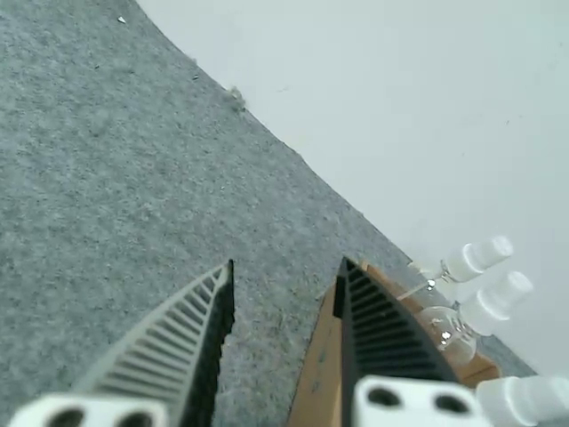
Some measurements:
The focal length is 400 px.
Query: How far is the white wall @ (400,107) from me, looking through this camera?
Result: 45.0 cm
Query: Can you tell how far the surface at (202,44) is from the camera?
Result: 50.7 cm
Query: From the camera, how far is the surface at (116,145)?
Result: 32.4 cm
